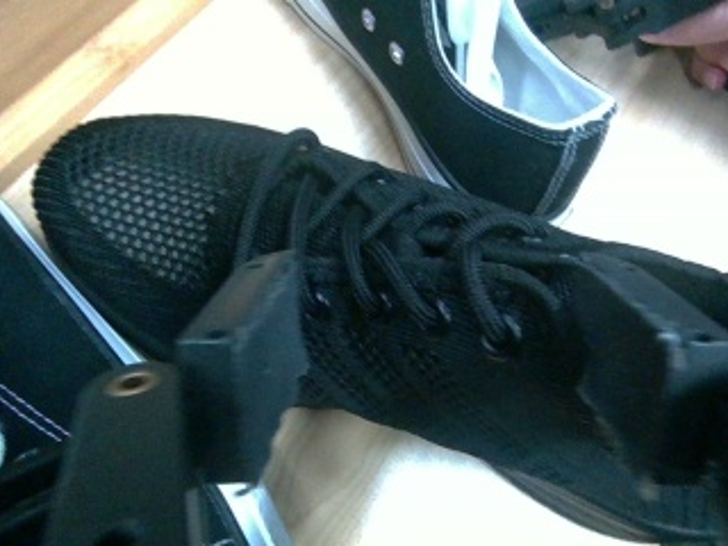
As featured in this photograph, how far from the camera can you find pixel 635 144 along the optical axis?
0.818ft

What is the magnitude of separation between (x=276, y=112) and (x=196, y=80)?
0.043m

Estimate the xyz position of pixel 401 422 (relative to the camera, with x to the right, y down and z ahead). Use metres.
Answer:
(0.012, 0.046, 0.152)

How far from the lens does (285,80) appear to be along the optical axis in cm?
24.8

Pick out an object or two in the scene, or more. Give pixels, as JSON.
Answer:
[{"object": "black mesh lace-up shoe", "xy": [419, 283]}]

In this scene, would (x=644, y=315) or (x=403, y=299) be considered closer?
(x=644, y=315)

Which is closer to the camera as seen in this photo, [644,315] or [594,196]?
[644,315]

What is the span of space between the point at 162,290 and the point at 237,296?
82mm

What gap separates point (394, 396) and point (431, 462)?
5.6 cm

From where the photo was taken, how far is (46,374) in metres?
0.153

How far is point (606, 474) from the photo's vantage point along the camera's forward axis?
0.424ft

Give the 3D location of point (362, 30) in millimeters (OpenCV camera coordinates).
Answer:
(0, -106, 215)

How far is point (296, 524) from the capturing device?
17.9cm

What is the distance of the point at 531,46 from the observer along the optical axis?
0.186 metres

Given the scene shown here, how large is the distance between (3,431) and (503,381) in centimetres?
13.5

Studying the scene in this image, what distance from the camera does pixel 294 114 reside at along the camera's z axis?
241 millimetres

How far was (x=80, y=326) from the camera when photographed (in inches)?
6.31

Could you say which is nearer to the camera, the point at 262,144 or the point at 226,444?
the point at 226,444
